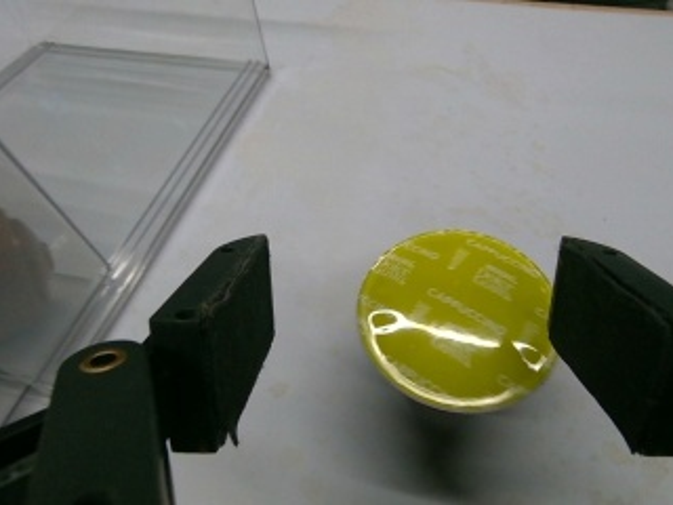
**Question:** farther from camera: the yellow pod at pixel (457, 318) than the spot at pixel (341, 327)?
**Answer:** no

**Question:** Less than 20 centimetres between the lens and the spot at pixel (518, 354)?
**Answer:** yes

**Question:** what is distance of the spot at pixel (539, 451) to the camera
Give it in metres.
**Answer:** 0.130 metres

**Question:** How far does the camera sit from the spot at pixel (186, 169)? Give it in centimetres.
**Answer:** 21.5 centimetres

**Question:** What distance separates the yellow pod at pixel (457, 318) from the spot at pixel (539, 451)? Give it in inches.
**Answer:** 1.9 inches

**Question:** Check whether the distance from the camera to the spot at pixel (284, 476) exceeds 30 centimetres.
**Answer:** no

